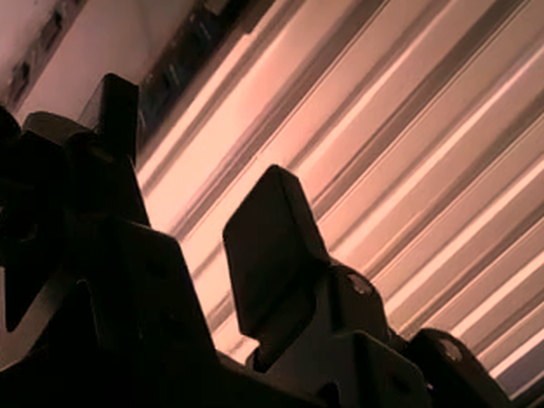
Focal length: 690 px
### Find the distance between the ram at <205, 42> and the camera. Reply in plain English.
Roughly 18.4 cm from the viewpoint.

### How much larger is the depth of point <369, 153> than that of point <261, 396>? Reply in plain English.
By about 16.4 cm.

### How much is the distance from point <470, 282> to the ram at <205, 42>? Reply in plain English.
Around 16.9 cm, point to point.

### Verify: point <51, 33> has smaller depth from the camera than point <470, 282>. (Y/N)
Y

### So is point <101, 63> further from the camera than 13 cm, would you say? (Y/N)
Y

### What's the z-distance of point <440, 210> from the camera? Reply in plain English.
Point <440, 210> sits about 27.1 cm away.

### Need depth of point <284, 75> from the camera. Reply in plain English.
It's 22.1 cm away.

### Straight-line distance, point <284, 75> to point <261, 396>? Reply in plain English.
The distance is about 15.2 cm.

